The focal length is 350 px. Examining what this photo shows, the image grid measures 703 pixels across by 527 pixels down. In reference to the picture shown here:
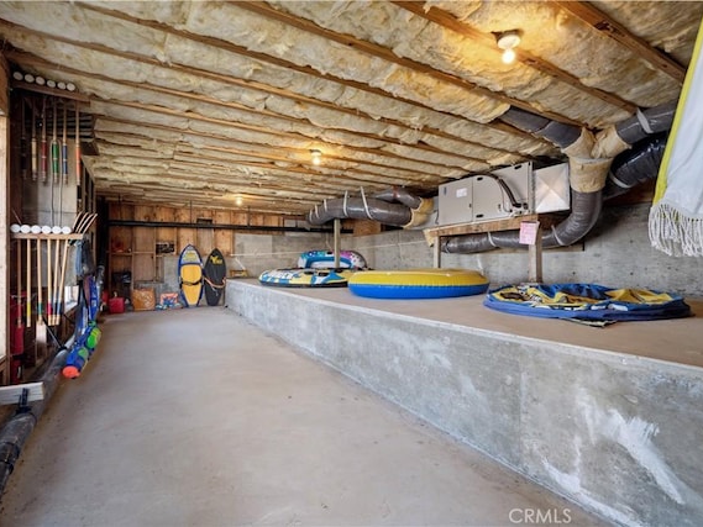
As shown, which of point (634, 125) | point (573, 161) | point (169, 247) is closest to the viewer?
point (634, 125)

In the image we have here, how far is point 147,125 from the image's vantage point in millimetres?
2876

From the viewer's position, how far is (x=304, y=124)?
9.69 ft

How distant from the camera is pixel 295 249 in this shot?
8.58m

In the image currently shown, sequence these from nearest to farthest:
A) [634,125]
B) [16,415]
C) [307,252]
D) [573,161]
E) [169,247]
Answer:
[16,415]
[634,125]
[573,161]
[169,247]
[307,252]

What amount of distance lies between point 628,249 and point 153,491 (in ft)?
15.5

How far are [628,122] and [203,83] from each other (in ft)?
10.1

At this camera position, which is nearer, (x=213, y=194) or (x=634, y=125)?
(x=634, y=125)

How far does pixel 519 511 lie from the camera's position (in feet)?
4.62

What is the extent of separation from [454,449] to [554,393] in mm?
616

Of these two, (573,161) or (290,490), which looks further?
(573,161)

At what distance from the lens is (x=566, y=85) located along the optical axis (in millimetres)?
2299

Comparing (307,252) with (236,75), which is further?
(307,252)

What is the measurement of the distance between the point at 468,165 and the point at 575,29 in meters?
2.40

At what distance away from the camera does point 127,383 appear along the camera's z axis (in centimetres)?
271

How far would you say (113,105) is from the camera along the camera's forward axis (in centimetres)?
251

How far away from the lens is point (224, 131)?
302 centimetres

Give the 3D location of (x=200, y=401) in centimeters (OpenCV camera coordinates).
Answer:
(-105, 96, 239)

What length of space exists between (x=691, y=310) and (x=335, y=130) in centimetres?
305

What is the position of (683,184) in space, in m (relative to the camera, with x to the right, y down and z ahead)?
(0.97, -0.23, 1.06)

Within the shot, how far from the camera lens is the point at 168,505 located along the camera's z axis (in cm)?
137

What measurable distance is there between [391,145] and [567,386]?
8.68ft

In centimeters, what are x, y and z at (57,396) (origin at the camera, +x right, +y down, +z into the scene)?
(-208, 94, 241)
